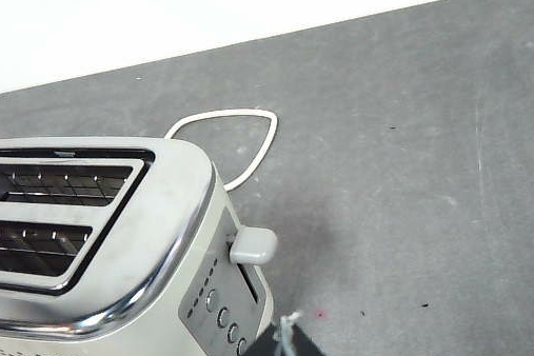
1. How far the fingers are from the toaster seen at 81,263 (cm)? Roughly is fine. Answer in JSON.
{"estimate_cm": 17}
